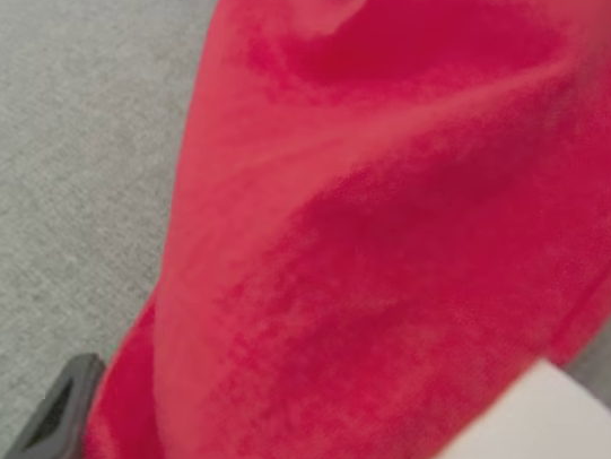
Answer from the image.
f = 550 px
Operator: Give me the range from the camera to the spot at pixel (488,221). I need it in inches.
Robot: 4.0 in
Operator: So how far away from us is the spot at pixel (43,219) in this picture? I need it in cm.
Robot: 12.5 cm
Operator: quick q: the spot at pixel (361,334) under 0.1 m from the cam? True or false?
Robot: true
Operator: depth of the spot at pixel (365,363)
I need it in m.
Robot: 0.083 m
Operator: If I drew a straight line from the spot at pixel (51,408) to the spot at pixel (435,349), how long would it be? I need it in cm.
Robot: 6.0 cm
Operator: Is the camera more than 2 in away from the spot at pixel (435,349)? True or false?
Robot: true
